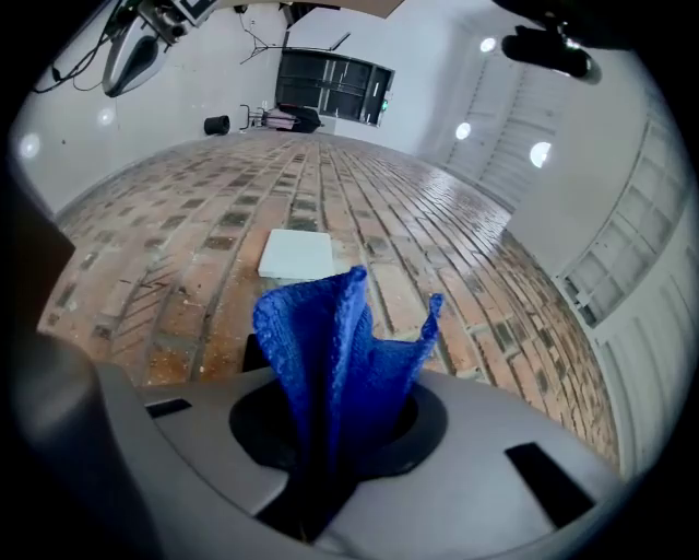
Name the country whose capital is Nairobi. Nairobi is the capital of Kenya.
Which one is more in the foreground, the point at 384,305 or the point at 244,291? The point at 244,291
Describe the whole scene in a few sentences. A crumpled blue cloth sits in a dark round opening on a grey surface in the foreground. Beyond it is a brick-patterned floor with a flat white square object on it, surrounded by white walls. A dark window, a black cylindrical object and some other items are at the far end of the room.
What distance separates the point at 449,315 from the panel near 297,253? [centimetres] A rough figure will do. 22 centimetres
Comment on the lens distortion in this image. The image has strong fisheye distortion, with curved lines and dark corners.
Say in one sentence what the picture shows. A fisheye view of a white-walled room with a brick-patterned floor, with a blue cloth on a grey surface in the foreground.
